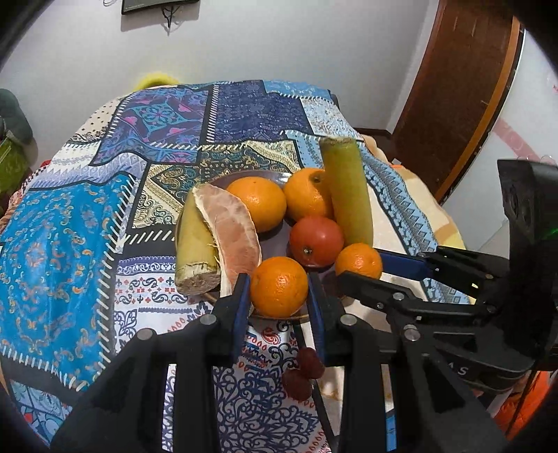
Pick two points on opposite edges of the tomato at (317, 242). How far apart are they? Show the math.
Real size ≈ 4.9 cm
Opposite edges: (289, 239), (343, 245)
Apparent size = sqrt((343 - 289)^2 + (245 - 239)^2) = 54 px
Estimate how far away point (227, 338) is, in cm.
6.9
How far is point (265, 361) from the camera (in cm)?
14.2
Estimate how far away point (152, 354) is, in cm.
5.3
